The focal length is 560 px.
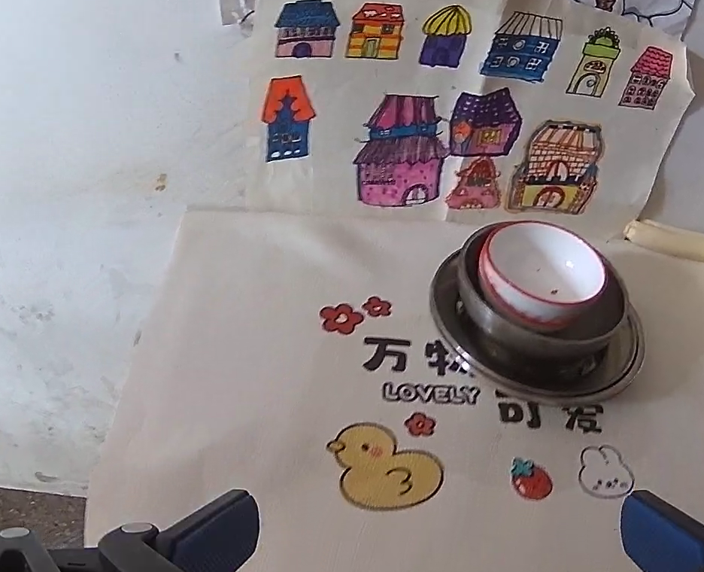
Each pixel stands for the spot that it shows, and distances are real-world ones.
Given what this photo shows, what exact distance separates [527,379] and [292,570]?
191 mm

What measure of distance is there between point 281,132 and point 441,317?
8.54 inches

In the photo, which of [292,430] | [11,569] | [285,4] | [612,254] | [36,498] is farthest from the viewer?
[36,498]

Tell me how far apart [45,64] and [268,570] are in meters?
0.44

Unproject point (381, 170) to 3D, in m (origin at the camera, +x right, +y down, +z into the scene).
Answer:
(0.025, -0.103, 0.497)

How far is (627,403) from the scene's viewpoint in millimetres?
376

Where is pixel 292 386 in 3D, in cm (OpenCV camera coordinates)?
(-4.1, 6.7, 37.7)

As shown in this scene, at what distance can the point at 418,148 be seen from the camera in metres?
0.48

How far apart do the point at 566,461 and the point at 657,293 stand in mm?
222

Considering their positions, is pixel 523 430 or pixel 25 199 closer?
pixel 523 430

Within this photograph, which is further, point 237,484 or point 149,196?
point 149,196

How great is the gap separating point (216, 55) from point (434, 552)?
0.40 meters

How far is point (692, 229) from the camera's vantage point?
523 millimetres

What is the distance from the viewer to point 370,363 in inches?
15.58

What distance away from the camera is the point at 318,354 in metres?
0.40

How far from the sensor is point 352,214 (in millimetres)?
526

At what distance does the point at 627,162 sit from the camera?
1.563 feet

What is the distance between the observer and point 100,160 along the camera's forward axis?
19.00 inches

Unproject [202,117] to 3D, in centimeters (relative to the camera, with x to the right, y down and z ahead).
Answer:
(-13.1, -14.6, 46.0)

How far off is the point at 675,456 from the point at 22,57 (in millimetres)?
621

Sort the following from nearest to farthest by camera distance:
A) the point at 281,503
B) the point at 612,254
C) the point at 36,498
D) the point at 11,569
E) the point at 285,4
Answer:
1. the point at 11,569
2. the point at 281,503
3. the point at 285,4
4. the point at 612,254
5. the point at 36,498

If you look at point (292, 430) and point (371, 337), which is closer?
point (292, 430)

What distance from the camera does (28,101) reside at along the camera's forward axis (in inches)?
17.13
